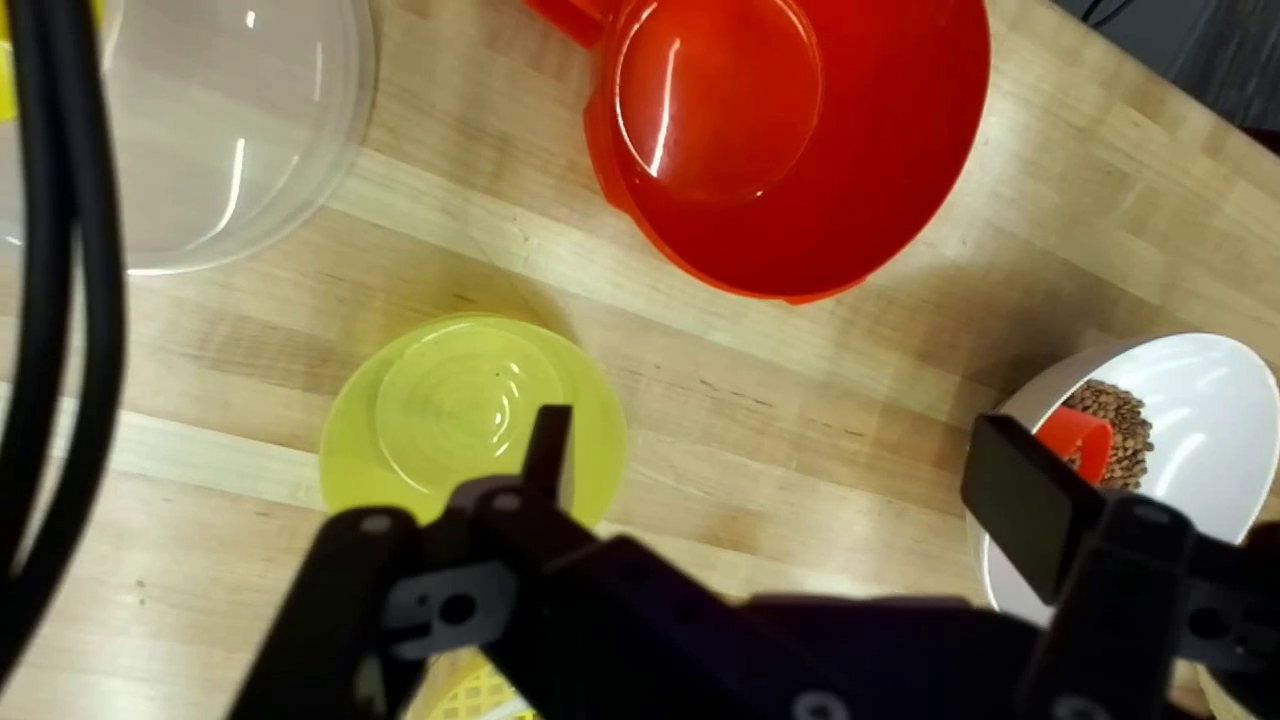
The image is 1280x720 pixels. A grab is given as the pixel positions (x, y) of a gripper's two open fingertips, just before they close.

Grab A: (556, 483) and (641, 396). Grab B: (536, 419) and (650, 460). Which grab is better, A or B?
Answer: B

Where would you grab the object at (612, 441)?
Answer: [[558, 383], [612, 362]]

